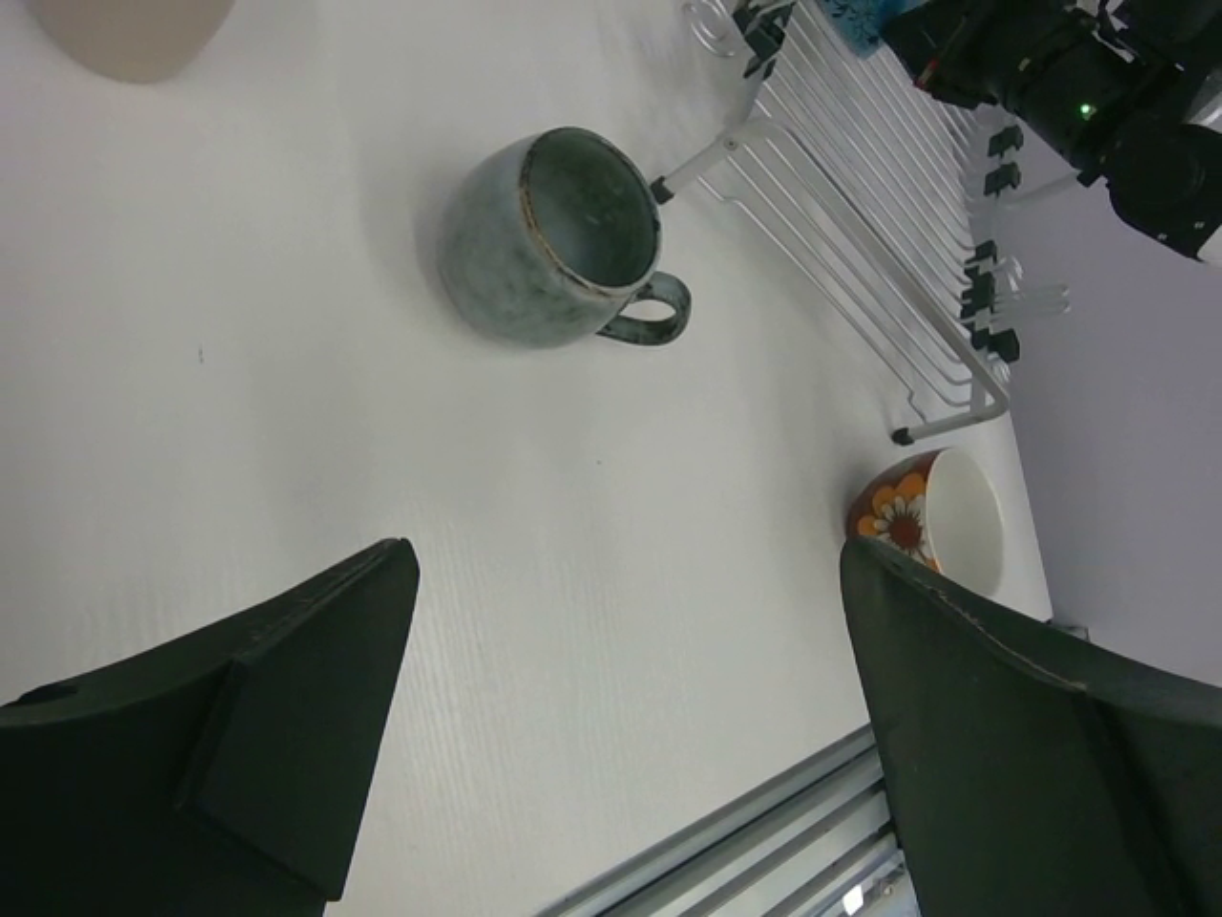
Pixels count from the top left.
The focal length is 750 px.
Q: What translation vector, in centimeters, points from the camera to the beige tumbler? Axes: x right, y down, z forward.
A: (-18.0, -15.4, 27.0)
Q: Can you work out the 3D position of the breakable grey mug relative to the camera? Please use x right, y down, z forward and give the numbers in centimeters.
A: (-2.7, -12.7, 37.2)
